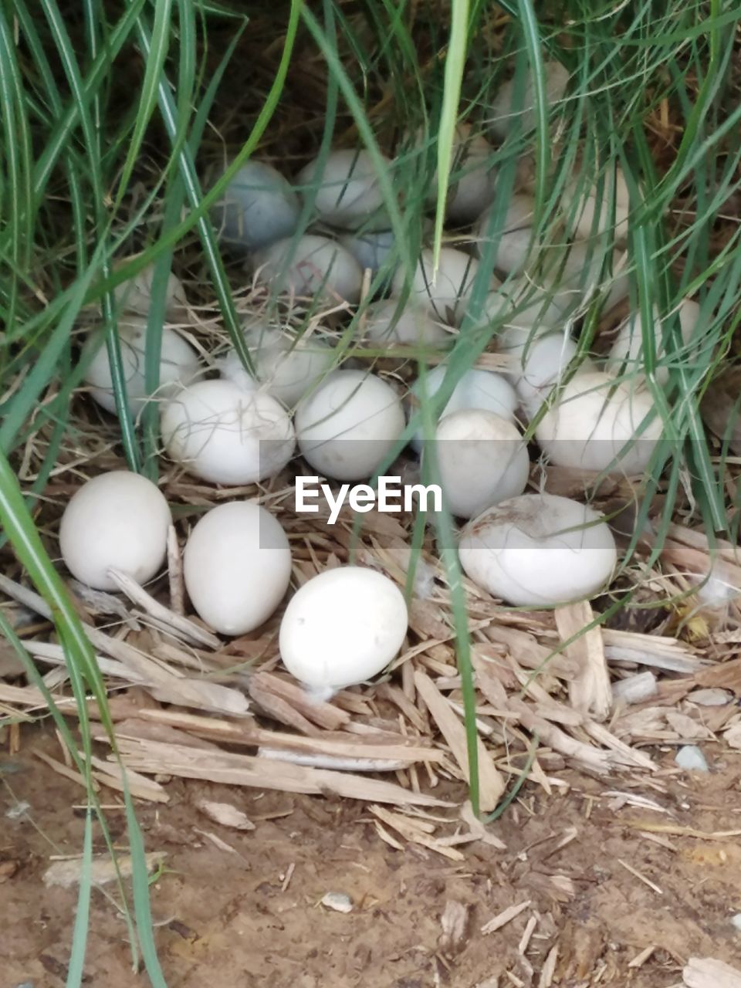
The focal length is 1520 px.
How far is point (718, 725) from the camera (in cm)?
59.4
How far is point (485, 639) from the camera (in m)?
0.62
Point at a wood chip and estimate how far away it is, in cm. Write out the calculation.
Position in the image: (263, 773)
Edge pixels: (120, 750), (447, 803)
Apparent span = sqrt((447 - 120)^2 + (803 - 750)^2) = 331 px
Real span: about 12.2 cm
Distance = focal length * real span / apparent span = 1520 * 12.2 / 331 = 56.0 cm
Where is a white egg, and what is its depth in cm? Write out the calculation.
Position in the image: (537, 551)
Edge pixels: (458, 547), (617, 553)
Apparent span = sqrt((617 - 458)^2 + (553 - 547)^2) = 159 px
Real span: about 6.4 cm
Distance = focal length * real span / apparent span = 1520 * 6.4 / 159 = 61.2 cm
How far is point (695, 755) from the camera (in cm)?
58.4
